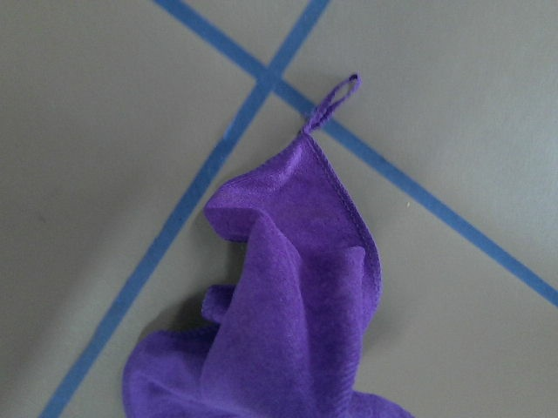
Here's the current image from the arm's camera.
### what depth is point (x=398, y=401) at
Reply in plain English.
Roughly 29.0 cm from the viewpoint.

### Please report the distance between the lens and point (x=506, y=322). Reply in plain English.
The depth is 30.0 cm.

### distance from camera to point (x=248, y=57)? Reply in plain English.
That's 23.8 cm.

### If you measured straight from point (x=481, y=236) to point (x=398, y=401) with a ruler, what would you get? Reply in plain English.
approx 13.2 cm

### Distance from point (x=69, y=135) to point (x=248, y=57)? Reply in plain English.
It's about 11.0 cm.

